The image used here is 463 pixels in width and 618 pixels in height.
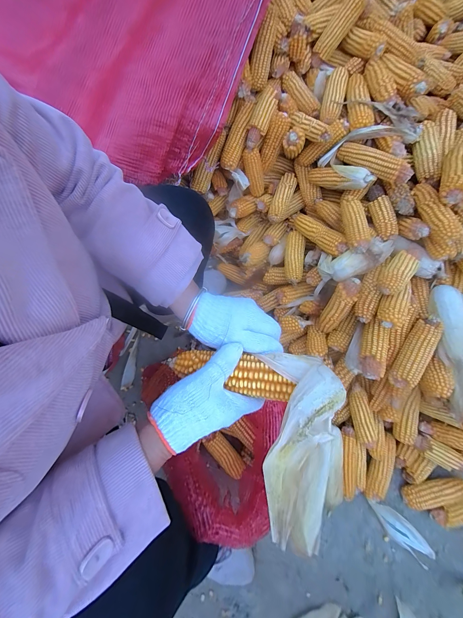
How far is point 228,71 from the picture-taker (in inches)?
17.04

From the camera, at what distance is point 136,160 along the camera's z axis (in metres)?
0.465

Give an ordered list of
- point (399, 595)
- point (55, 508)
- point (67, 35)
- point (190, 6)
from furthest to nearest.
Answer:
1. point (399, 595)
2. point (67, 35)
3. point (190, 6)
4. point (55, 508)

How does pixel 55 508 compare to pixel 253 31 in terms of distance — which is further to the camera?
pixel 253 31

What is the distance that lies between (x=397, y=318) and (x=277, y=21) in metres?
0.670

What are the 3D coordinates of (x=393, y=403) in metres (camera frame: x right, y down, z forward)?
(0.343, 0.190, 0.601)

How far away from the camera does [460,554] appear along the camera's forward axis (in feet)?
2.240

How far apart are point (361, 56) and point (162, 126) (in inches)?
18.57

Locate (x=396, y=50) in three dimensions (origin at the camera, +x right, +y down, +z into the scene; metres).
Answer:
(0.353, -0.560, 0.495)

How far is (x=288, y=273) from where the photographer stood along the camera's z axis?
640 millimetres

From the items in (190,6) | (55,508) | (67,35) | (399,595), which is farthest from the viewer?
(399,595)

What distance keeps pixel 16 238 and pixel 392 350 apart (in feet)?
2.102

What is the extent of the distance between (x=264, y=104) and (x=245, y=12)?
154 millimetres

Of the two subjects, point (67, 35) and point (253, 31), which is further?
point (67, 35)

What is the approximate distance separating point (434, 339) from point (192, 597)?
0.755 metres

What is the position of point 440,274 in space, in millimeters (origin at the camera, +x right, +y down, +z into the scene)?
(430, -82, 547)

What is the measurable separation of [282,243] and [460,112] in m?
0.463

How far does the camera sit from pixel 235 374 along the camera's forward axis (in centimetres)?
30.5

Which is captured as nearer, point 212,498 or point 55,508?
point 55,508

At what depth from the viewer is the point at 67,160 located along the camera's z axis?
22.4 centimetres

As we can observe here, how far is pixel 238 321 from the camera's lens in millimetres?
302

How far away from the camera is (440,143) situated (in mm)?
502

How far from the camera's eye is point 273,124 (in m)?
0.525
